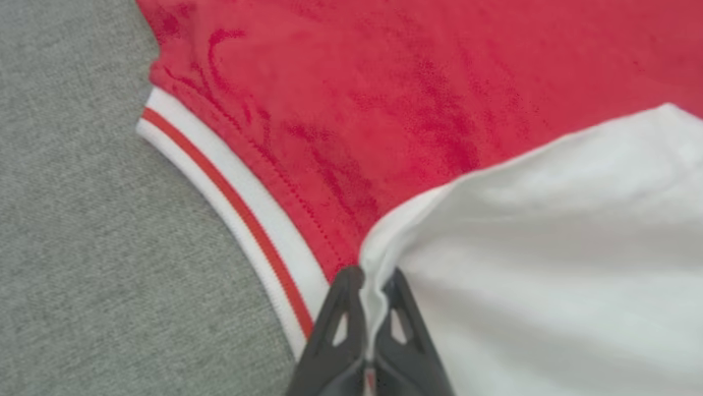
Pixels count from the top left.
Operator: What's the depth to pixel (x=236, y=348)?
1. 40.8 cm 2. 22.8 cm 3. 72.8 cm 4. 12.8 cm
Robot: 4.
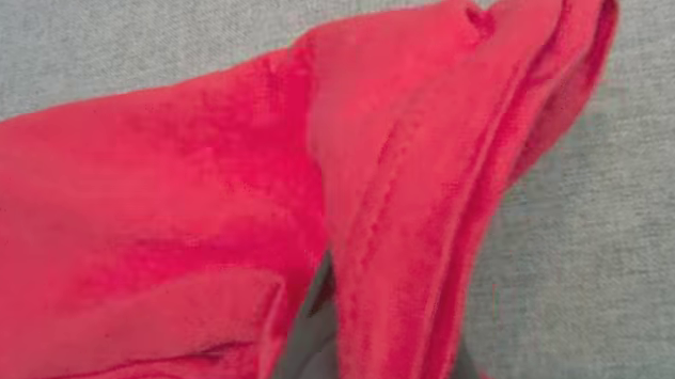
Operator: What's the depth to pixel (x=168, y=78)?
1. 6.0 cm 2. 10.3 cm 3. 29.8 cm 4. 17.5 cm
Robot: 4.
